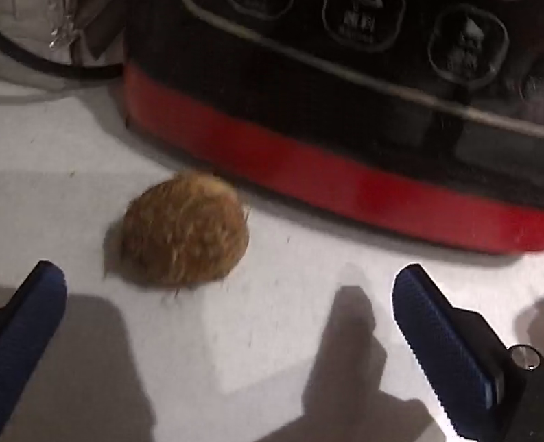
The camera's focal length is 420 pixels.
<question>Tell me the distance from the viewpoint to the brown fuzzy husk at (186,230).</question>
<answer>11.1 cm</answer>
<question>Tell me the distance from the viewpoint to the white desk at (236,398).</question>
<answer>11.4 cm</answer>
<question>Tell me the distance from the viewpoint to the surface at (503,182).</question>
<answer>10.8 cm</answer>
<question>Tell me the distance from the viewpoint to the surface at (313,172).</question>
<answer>12.4 cm</answer>
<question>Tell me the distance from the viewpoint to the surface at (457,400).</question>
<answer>8.0 cm</answer>
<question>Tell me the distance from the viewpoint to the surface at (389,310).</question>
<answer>13.3 cm</answer>
